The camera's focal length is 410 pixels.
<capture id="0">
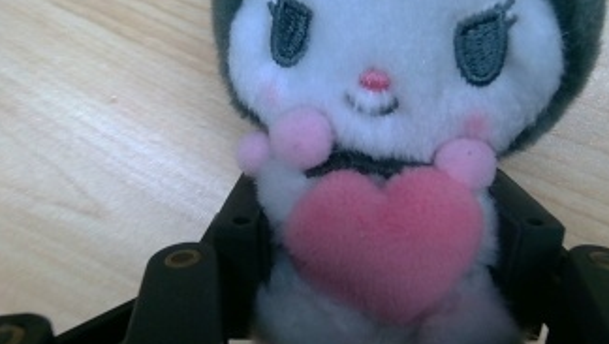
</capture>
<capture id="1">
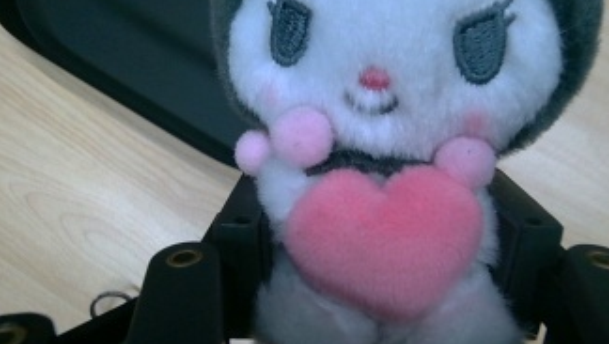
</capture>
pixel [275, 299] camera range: 0.079 meters.
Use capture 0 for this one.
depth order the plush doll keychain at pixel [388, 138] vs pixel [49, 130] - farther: Pixel [49, 130].
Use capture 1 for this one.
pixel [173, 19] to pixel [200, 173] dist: 0.111 meters.
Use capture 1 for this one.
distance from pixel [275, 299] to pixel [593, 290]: 0.054 meters.
